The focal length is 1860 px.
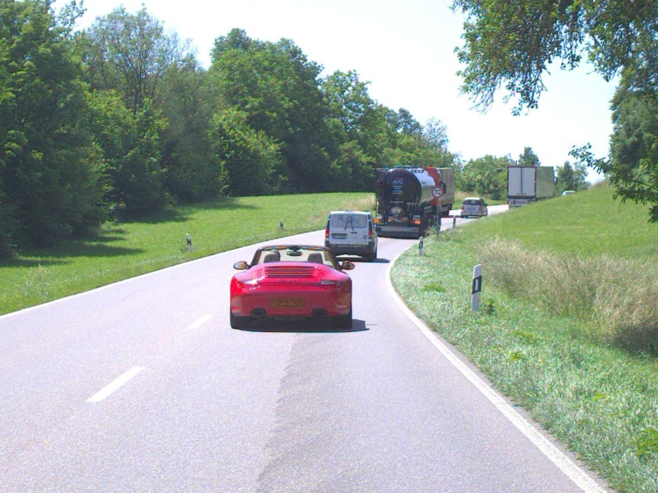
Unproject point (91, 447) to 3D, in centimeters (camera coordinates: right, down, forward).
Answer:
(-164, 138, 1289)

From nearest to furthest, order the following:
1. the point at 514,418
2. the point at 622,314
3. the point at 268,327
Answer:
1. the point at 514,418
2. the point at 268,327
3. the point at 622,314

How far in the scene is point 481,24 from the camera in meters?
30.7

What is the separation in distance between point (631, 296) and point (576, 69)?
7.61 m

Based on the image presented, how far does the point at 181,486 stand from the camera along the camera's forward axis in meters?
11.0

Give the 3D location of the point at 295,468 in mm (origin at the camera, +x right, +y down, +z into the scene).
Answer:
(-213, 1393, 11771)

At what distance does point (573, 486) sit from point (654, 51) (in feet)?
54.9

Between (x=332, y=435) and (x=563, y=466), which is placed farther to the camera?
(x=332, y=435)

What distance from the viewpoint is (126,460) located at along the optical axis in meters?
12.3

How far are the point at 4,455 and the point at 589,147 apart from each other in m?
18.1

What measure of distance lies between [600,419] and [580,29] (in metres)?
16.2

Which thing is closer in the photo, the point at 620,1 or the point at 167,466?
the point at 167,466

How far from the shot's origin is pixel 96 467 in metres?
12.0

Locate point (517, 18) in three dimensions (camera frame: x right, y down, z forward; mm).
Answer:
(3088, -3715, 30530)

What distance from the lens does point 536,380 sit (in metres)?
16.7

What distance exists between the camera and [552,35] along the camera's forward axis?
2844cm

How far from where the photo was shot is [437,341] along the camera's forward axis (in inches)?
990

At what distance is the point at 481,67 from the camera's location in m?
31.2

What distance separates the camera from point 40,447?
518 inches

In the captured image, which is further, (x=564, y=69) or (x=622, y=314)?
(x=622, y=314)

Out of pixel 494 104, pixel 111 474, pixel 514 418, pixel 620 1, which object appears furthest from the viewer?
pixel 494 104

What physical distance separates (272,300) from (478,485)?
15.6m

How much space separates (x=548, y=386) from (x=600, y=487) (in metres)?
5.24
